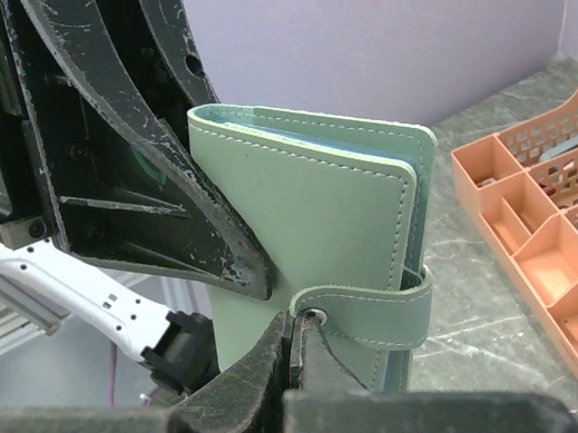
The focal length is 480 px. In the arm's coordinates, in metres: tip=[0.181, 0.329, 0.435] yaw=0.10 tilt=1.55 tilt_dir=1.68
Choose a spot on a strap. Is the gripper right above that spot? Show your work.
Strap: pixel (382, 317)
Where the gripper would land: below the image
Error right in the image ≈ 0.026 m
Error up in the image ≈ -0.003 m
Image right, in the arm's axes = (cos(yaw), sin(yaw)) = (cos(0.10), sin(0.10)) = (0.995, 0.100)
Image up, in the arm's axes = (-sin(yaw), cos(yaw)) = (-0.100, 0.995)
Move = error right × image right + error up × image up = 0.026 × (0.995, 0.100) + (-0.003) × (-0.100, 0.995) = (0.026, 0.000) m
Target = tip + move = (0.181, 0.329) + (0.026, 0.000) = (0.207, 0.329) m
Distance to move = √(0.026² + 0.000²) = 0.026 m
Lined up (within 0.02 m)? 0.026 ≥ 0.02, so no
